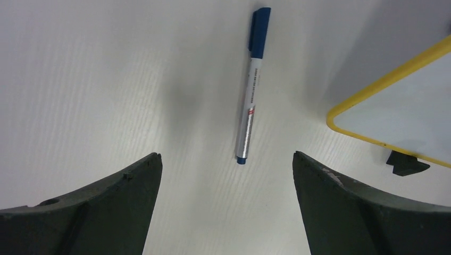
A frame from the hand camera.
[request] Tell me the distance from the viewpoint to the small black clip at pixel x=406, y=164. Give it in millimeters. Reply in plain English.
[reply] The z-distance from the camera to the small black clip at pixel x=406, y=164 is 228 mm.
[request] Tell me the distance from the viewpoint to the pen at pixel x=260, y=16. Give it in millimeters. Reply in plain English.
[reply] The z-distance from the camera to the pen at pixel x=260, y=16 is 188 mm.
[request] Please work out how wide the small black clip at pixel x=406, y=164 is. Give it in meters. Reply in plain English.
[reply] To fit around the small black clip at pixel x=406, y=164, the fingers should spread 0.023 m.
